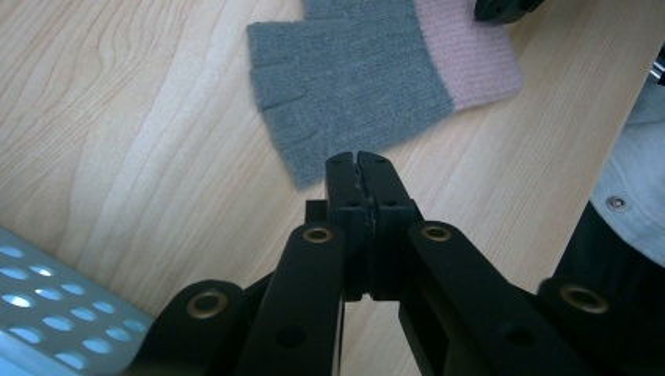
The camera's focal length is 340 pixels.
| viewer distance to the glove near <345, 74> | 8 inches |
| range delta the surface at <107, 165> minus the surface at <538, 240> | -1 inch |
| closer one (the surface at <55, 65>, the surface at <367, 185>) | the surface at <367, 185> |
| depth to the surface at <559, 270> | 8 inches |
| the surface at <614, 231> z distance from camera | 9 inches |
